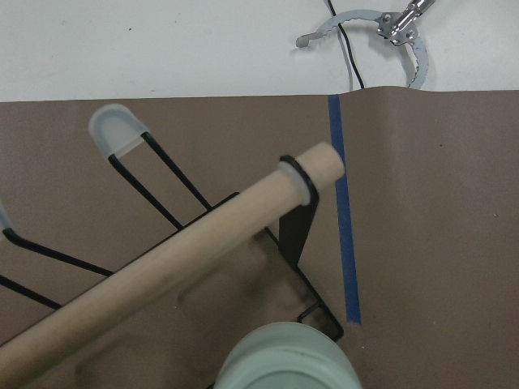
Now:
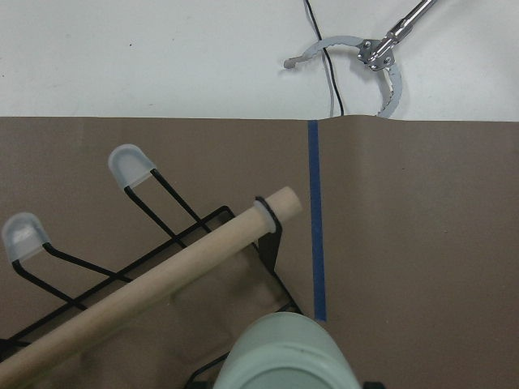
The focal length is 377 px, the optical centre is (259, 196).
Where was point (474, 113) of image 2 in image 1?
[510, 87]
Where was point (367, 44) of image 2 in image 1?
[387, 17]
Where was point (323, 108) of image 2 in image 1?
[342, 88]
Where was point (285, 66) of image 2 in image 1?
[298, 45]
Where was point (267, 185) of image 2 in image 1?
hidden
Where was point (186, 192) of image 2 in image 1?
[192, 179]
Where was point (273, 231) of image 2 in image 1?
[306, 202]
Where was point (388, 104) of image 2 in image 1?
[413, 80]
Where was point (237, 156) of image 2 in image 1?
[249, 137]
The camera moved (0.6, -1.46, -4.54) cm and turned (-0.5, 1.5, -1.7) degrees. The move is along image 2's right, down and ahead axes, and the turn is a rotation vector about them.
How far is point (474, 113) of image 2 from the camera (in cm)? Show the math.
Same point in image 1: (510, 87)
Lens distortion: small
With the camera's turn undone = (510, 87) rotated by (0.5, -1.5, 1.7) degrees = (500, 93)
Shift in x = 500 - 474 = 26 px
Pixels from centre = 500 - 259 = 241 px
Depth = (focal length * move right - pixels from centre * move ahead) / shift = (377 * 0.6 - 241 * (-4.54)) / 26 = (226.2 - (-1094.14)) / 26 = 1320.34 / 26 = 50.8 cm
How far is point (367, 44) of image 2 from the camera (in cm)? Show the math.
Same point in image 1: (387, 17)
Lens distortion: small
With the camera's turn undone = (387, 17) rotated by (0.5, -1.5, 1.7) degrees = (382, 18)
Shift in y = 18 - 44 = -26 px
Pixels from centre = 18 - 196 = -178 px
Depth = (focal length * move down - pixels from centre * move ahead) / shift = (377 * (-1.46) - (-178) * (-4.54)) / (-26) = (-550.42 - 808.12) / (-26) = -1358.54 / (-26) = 52.3 cm
